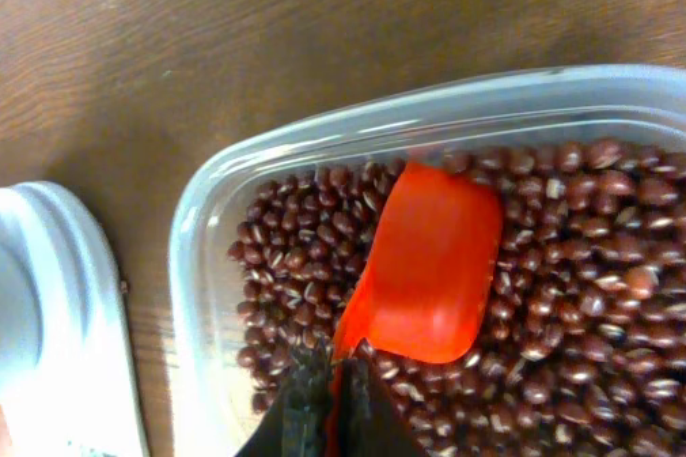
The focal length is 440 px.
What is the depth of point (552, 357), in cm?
11.0
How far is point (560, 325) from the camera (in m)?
0.107
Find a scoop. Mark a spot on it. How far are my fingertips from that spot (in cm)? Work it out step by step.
Where the fingertips would meet: at (341, 373), depth ~ 9.5 cm
Scoop: at (414, 312), depth ~ 10.4 cm
Ahead = object depth - fingertip depth = 10.4 - 9.5 = 0.9 cm
Right of the fingertips ~ 1.7 cm
Down from the fingertips ~ -1.1 cm
Total distance = sqrt(ahead**2 + right**2 + down**2) = sqrt(0.9**2 + 1.7**2 + (-1.1)**2) = 2.2 cm
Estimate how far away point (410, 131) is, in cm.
10.3
